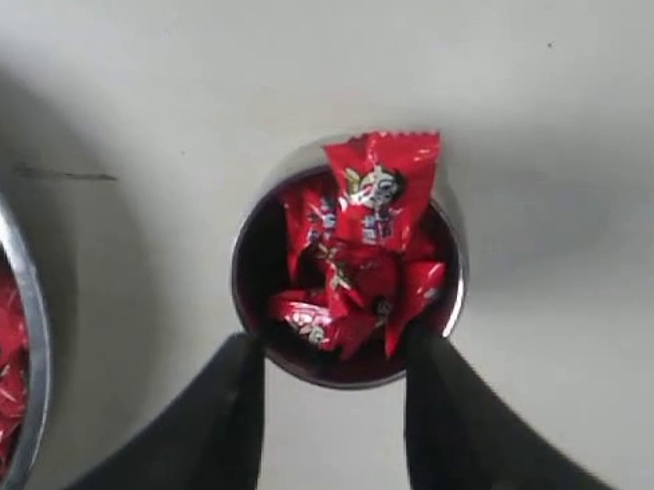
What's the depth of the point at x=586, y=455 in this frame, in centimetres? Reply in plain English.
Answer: Along the camera's viewing axis, the point at x=586, y=455 is 27.4 centimetres out.
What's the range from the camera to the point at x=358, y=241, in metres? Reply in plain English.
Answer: The range from the camera to the point at x=358, y=241 is 0.181 metres.
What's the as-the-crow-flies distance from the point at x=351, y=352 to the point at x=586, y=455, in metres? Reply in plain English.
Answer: Measured in 3D, the distance from the point at x=351, y=352 to the point at x=586, y=455 is 0.136 metres.
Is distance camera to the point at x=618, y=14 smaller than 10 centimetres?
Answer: No.
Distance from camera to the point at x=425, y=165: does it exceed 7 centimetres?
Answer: Yes.
